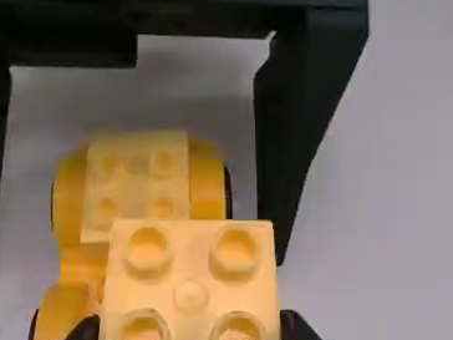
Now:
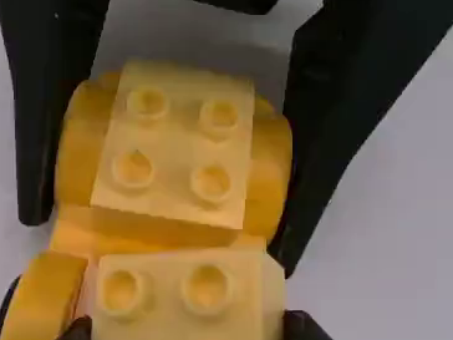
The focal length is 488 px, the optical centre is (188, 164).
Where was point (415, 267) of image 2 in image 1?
[342, 264]
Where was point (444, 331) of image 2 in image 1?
[375, 310]
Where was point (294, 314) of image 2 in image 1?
on the gripper
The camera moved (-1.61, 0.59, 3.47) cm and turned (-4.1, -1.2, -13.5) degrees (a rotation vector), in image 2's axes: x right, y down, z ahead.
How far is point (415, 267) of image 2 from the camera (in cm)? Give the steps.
Same point in image 1: (342, 264)
Lens distortion: small
Corrected for the turn = (342, 264) rotated by (4.1, 1.2, 13.5) degrees = (328, 263)
Shift in x = 328 - 415 = -87 px
Pixels from centre = 328 - 188 = 140 px
Depth = (focal length * move right - pixels from centre * move ahead) / shift = (488 * (-1.61) - 140 * 3.47) / (-87) = (-785.68 - 485.8) / (-87) = -1271.48 / (-87) = 14.6 cm
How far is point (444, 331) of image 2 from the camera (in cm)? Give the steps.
Same point in image 1: (375, 310)
Lens distortion: small
Corrected for the turn = (375, 310) rotated by (4.1, 1.2, 13.5) degrees = (348, 314)
Shift in x = 348 - 444 = -96 px
Pixels from centre = 348 - 188 = 160 px
Depth = (focal length * move right - pixels from centre * move ahead) / shift = (488 * (-1.61) - 160 * 3.47) / (-96) = (-785.68 - 555.2) / (-96) = -1340.88 / (-96) = 14.0 cm
